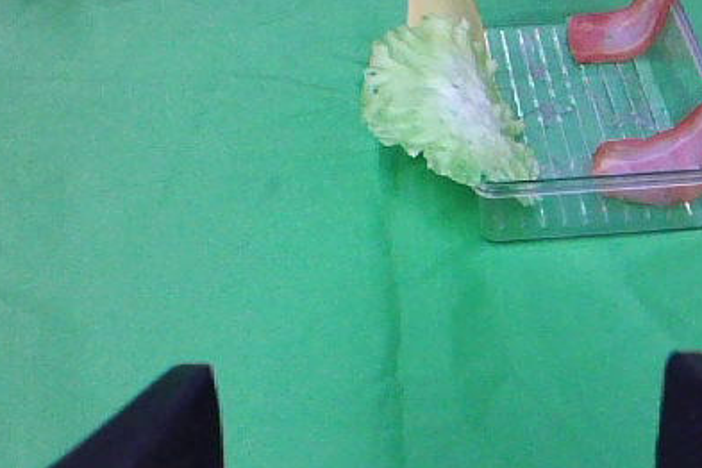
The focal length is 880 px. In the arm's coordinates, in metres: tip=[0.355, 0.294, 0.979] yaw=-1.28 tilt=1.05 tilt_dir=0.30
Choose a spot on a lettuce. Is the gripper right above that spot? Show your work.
Lettuce: pixel (431, 100)
Spot straight below the gripper: below the image
Gap right in the image ≈ 0.003 m
Gap up in the image ≈ 0.257 m
Image right, in the arm's axes = (cos(yaw), sin(yaw)) = (cos(-1.28), sin(-1.28)) = (0.287, -0.958)
Image up, in the arm's axes = (-sin(yaw), cos(yaw)) = (0.958, 0.287)
Move = gap right · image right + gap up · image up = 0.003 · (0.287, -0.958) + 0.257 · (0.958, 0.287) = (0.247, 0.071) m
Goal = tip + move = (0.355, 0.294) + (0.247, 0.071) = (0.602, 0.365) m
Distance to move = √(0.247² + 0.071²) = 0.257 m
Lined up (within 0.02 m)? 0.257 ≥ 0.02, so no
